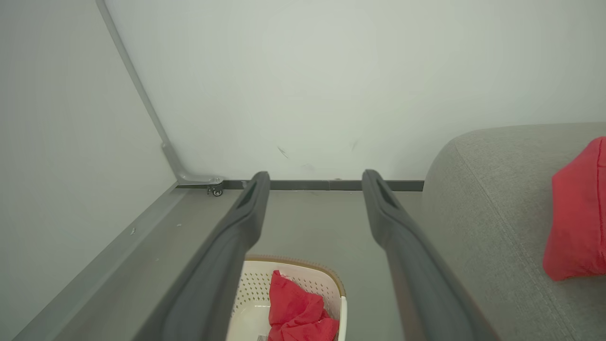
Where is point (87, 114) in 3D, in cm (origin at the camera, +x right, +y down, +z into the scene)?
(-65.9, -22.6, 69.8)

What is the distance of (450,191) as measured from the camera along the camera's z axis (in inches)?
15.76

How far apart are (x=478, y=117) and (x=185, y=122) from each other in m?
0.967

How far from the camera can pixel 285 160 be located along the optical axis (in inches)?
34.82

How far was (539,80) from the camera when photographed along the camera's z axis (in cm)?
55.8

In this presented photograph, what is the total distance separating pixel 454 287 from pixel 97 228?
3.115 feet

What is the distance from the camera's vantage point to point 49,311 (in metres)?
0.596

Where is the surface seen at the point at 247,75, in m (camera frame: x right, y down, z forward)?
(-0.173, -0.353, 0.732)

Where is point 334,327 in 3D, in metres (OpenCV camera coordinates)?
(0.058, 0.256, 0.433)

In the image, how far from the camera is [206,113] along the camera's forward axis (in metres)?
0.845

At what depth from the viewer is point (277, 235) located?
793 millimetres

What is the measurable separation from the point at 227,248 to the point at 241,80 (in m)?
0.781

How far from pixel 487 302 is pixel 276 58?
2.368 feet

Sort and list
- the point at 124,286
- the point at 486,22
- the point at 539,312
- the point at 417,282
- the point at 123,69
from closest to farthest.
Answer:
the point at 417,282 → the point at 539,312 → the point at 486,22 → the point at 124,286 → the point at 123,69

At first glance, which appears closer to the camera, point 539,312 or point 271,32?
point 539,312

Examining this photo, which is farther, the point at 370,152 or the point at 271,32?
the point at 370,152

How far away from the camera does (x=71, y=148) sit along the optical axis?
65.5cm

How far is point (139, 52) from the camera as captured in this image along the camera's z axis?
77.2 cm

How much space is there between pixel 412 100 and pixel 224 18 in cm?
57.8

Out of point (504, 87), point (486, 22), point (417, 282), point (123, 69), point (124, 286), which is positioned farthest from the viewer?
point (123, 69)

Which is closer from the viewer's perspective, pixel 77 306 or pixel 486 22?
pixel 486 22

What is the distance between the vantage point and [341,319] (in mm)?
382

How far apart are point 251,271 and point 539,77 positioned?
0.845m
